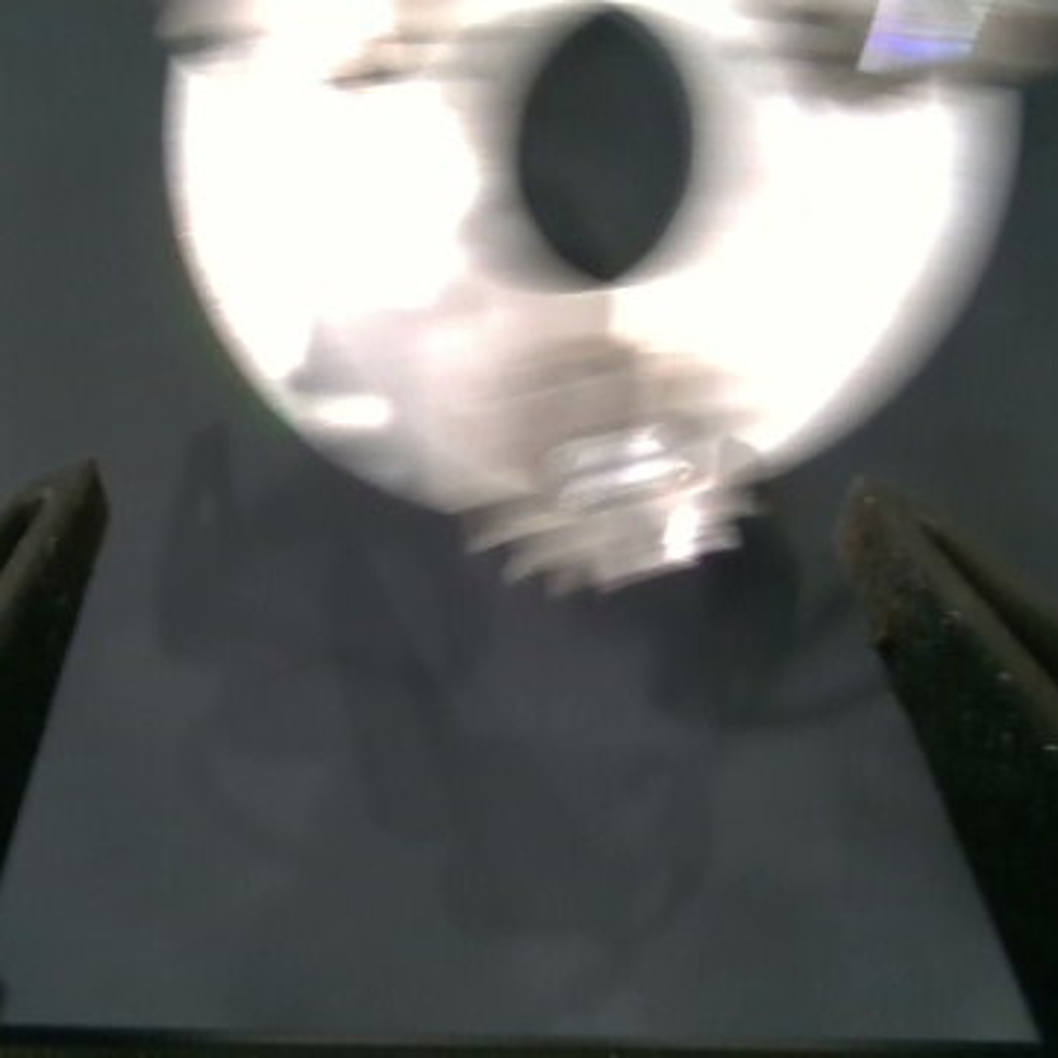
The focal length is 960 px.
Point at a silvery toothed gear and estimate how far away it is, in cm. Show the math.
Position in the image: (553, 401)
Opposite edges: (204, 295), (965, 295)
Apparent span = 965 − 204 = 761 px
Physical span ≈ 14.8 cm
Distance = focal length × physical span / apparent span = 960 × 14.8 / 761 = 18.7 cm
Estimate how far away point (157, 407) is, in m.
0.189
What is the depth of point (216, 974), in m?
0.220
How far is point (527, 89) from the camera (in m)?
0.174
